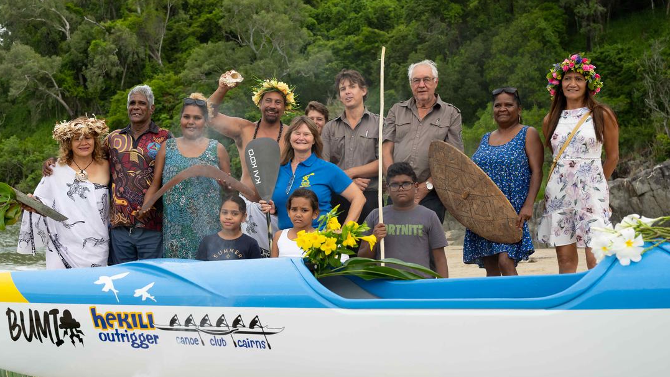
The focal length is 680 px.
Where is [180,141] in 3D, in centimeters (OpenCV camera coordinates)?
(-106, -32, 465)

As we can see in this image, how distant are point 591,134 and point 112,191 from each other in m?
3.14

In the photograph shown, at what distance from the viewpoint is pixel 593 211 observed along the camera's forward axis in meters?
4.24

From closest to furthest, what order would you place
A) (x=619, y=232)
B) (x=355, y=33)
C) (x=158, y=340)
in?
1. (x=619, y=232)
2. (x=158, y=340)
3. (x=355, y=33)

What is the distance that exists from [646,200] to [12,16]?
54586mm

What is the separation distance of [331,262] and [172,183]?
1.64m

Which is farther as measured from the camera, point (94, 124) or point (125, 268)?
point (94, 124)

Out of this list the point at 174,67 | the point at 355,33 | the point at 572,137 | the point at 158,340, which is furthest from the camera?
the point at 174,67

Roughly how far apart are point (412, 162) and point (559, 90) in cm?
103

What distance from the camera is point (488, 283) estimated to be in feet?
10.6

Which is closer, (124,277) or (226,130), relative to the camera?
(124,277)

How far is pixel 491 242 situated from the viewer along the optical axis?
4.37 meters

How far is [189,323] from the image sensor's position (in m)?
3.16

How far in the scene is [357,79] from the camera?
15.8 feet

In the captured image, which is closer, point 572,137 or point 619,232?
point 619,232

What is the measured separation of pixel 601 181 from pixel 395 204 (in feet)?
4.33

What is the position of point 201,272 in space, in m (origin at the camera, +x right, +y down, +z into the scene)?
(-0.64, 0.40, 3.24)

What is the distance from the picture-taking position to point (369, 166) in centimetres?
470

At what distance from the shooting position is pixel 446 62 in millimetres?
28290

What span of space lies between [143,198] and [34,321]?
4.05ft

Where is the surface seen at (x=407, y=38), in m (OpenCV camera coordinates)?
(3.09, -6.45, 29.57)

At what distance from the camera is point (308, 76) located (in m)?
33.7

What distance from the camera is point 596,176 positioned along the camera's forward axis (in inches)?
168
